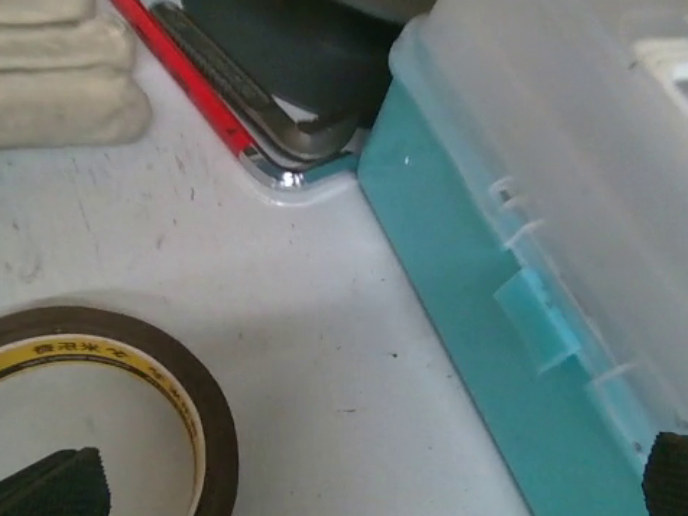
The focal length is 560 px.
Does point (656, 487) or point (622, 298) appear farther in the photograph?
point (622, 298)

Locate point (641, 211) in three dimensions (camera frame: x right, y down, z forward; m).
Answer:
(0.085, -0.013, 0.158)

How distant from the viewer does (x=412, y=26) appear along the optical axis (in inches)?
8.89

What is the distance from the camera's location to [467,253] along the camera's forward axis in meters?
0.215

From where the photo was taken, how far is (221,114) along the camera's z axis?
0.874 feet

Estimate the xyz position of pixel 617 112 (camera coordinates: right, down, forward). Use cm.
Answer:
(7.9, -4.2, 16.1)

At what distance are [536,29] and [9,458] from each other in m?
0.209

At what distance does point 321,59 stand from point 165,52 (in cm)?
8.5

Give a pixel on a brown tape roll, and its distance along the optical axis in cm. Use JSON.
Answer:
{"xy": [198, 431], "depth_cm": 17.4}

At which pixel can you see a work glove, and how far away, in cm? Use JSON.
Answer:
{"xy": [10, 41], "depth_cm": 23.2}

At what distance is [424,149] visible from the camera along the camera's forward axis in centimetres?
22.8

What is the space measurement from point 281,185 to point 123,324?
0.337 feet

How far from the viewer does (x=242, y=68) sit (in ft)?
0.937

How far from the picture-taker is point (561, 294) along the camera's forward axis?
0.176 metres

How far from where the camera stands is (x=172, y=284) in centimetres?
21.8

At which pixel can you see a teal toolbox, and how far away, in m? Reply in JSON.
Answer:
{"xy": [538, 411], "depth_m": 0.197}

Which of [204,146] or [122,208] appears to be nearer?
[122,208]

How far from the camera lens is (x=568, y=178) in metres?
0.175

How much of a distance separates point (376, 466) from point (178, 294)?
0.099 m

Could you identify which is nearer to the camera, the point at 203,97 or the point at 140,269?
the point at 140,269
